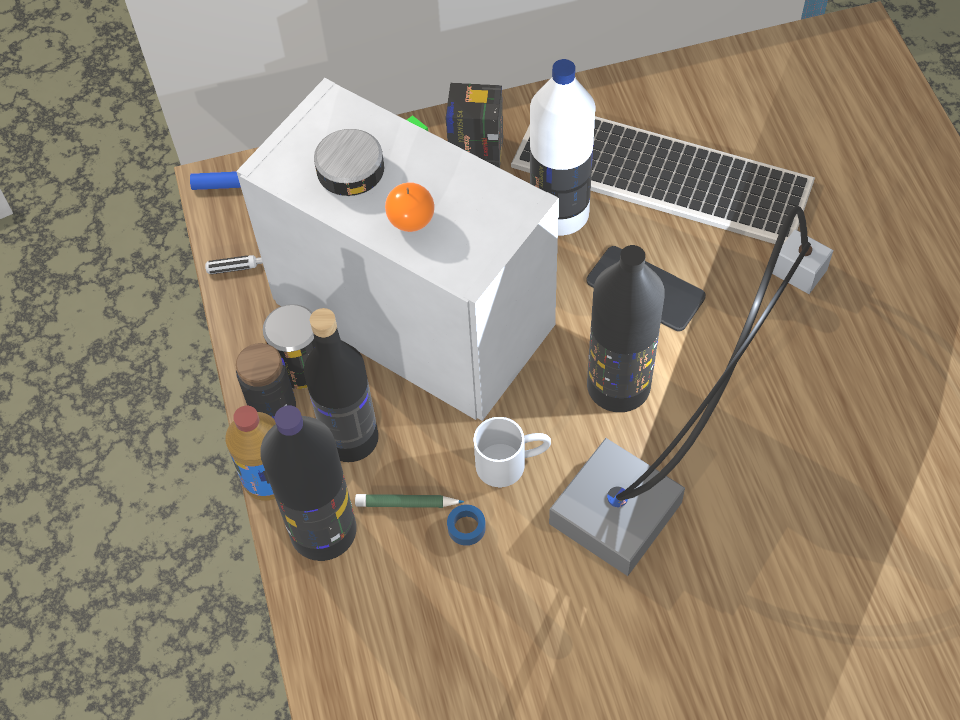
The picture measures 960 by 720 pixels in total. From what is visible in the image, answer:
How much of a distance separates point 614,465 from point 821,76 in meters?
0.787

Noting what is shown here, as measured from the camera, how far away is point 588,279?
202.4 cm

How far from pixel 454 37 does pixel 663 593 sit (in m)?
1.113

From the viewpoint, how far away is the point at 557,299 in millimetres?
2019

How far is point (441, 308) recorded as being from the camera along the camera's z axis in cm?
172.3

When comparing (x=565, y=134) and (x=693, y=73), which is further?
(x=693, y=73)

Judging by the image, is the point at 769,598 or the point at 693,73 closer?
the point at 769,598

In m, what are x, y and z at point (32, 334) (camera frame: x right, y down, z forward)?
(-0.962, -0.055, 3.035)

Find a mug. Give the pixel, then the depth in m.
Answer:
(503, 450), 1.894 m

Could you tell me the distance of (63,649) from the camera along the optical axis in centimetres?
267.3

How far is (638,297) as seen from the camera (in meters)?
1.706

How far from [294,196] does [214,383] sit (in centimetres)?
127.0

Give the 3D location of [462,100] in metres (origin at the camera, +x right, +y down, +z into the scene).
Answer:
(-0.025, -0.378, 2.055)

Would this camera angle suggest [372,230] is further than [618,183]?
No

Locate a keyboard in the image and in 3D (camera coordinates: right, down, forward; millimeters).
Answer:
(690, 180), at (313, -267, 2098)

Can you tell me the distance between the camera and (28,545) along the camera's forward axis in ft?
9.135

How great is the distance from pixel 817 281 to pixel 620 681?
65.4 cm

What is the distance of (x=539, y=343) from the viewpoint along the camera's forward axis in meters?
1.976

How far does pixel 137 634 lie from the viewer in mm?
2684
